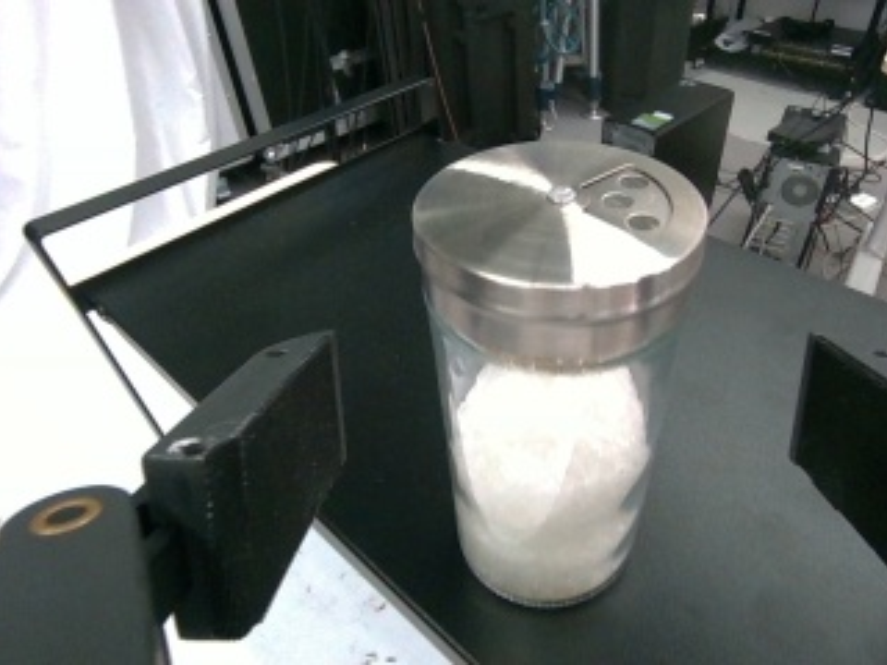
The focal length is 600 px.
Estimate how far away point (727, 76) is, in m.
2.756
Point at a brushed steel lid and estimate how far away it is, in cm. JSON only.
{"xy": [564, 225], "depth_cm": 9.6}
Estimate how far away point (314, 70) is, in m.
1.853
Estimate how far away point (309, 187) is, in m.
0.317
